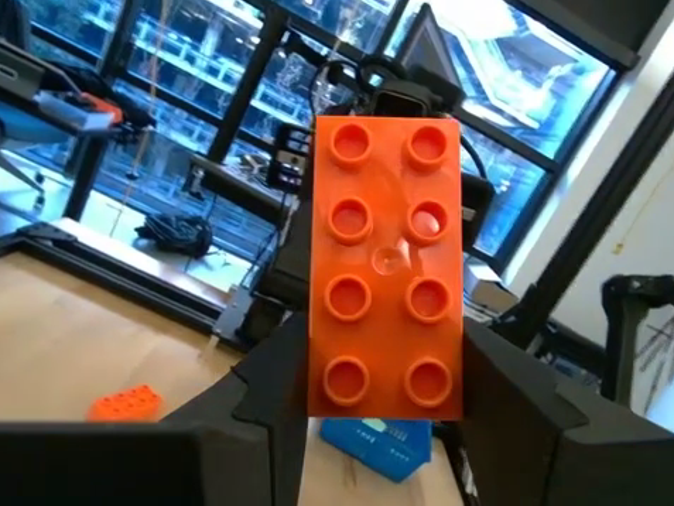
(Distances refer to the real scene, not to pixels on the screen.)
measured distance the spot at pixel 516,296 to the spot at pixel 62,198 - 3.15 m
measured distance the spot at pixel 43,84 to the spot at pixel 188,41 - 1.77 m
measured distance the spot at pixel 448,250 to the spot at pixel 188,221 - 3.23 m
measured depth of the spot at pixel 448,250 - 0.10 m
